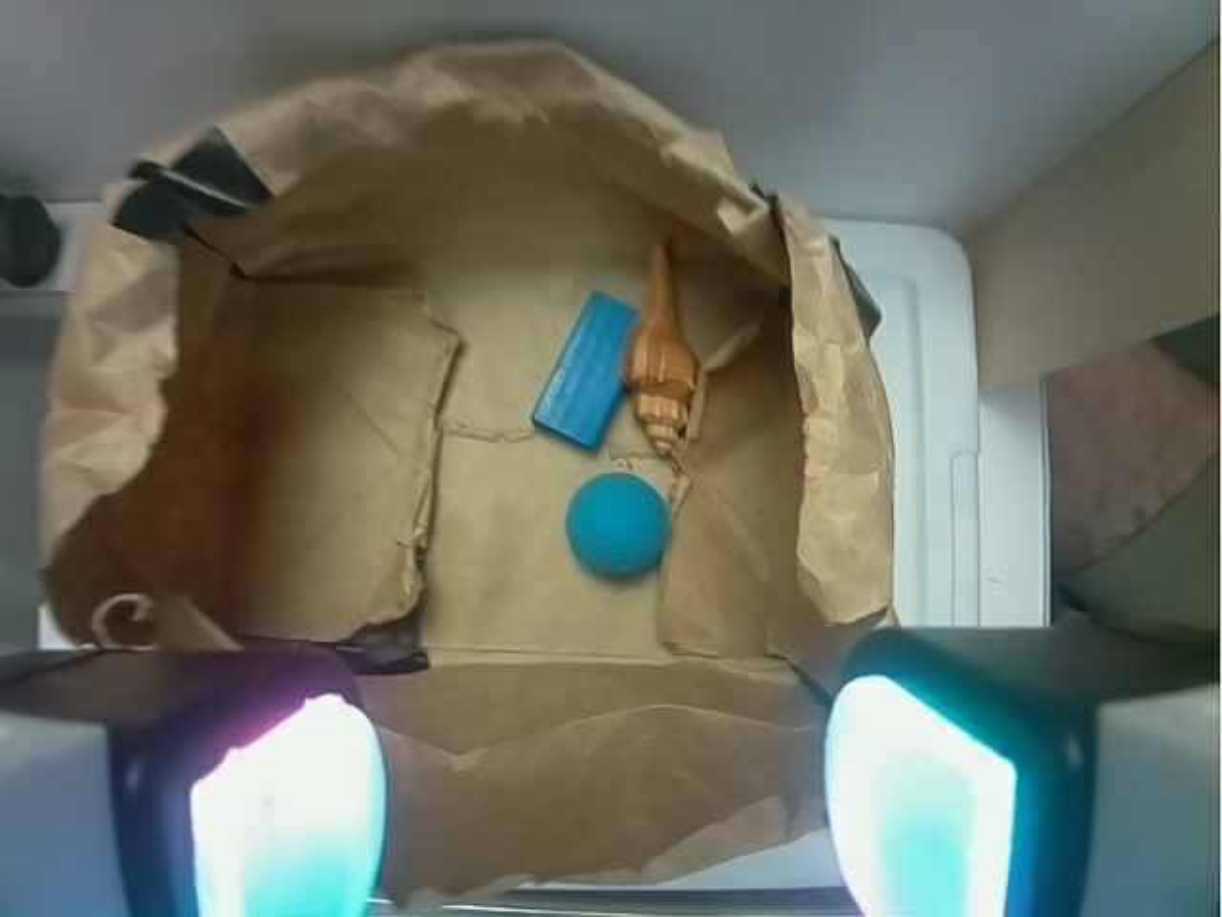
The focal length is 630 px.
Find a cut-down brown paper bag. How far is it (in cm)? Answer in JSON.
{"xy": [289, 478], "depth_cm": 26.8}
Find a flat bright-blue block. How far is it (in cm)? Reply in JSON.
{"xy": [583, 396], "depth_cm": 26.2}
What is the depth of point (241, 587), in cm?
25.8
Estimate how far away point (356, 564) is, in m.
0.262
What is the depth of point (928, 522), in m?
0.277
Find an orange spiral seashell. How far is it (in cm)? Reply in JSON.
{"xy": [661, 356], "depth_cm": 24.9}
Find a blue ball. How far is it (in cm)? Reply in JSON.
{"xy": [619, 526], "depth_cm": 24.1}
